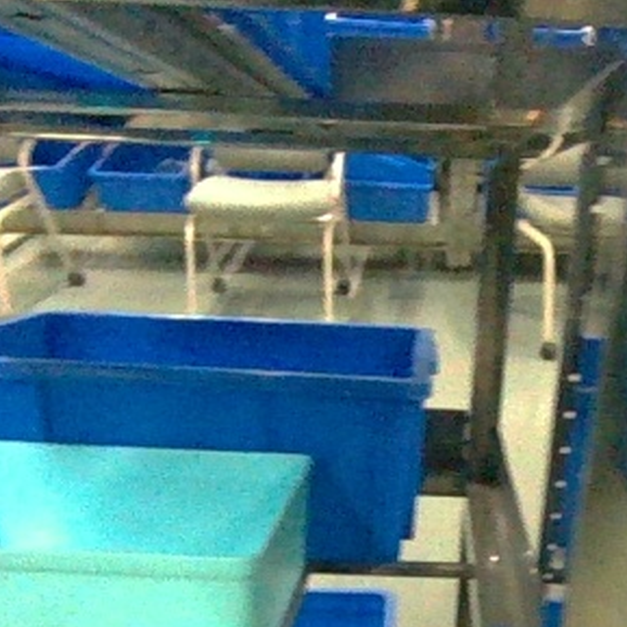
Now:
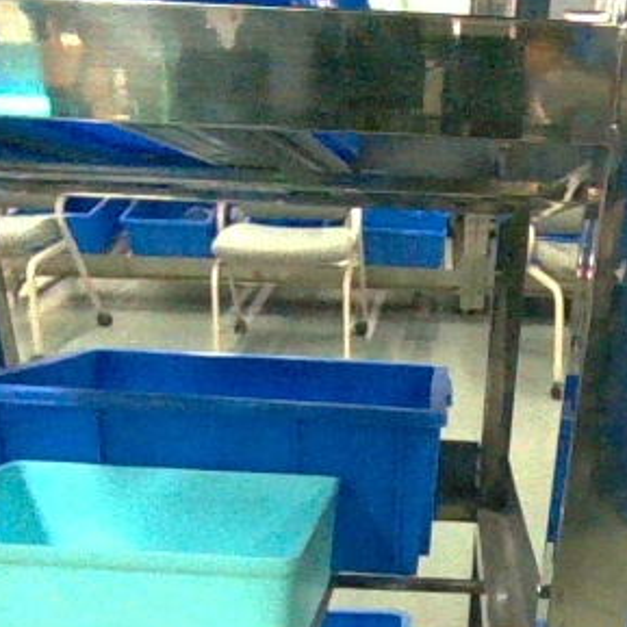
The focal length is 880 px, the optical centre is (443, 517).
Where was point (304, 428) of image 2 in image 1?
[272, 401]
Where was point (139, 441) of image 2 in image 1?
[88, 417]
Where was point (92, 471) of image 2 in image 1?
[34, 452]
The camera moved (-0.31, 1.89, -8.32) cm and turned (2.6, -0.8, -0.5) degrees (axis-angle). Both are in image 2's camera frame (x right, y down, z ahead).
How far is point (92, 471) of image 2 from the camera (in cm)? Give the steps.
Match in image 1: (34, 452)
Lens distortion: small
With the camera's turn undone = (34, 452) rotated by (-2.6, 0.8, 0.5) degrees = (50, 489)
Disparity in x = 50 - 92 = -42 px
Pixels from centre = 50 - 443 = -393 px
Depth = (focal length * move right - pixels from centre * move ahead) / disparity = (880 * (-0.31) - (-393) * (-8.32)) / (-42) = (-272.8 - 3269.76) / (-42) = -3542.56 / (-42) = 84.3 cm
